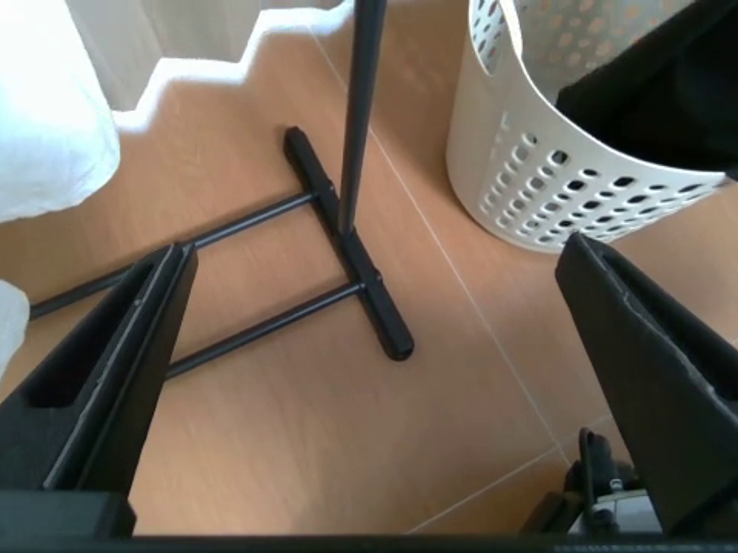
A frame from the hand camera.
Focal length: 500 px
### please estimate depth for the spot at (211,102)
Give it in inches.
34.2 in

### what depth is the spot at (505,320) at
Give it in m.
0.787 m

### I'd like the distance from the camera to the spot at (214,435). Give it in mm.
698 mm

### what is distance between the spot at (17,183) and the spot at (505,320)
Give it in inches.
25.5 in

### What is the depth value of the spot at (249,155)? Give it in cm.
84.1 cm

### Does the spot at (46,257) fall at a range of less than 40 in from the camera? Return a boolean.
true

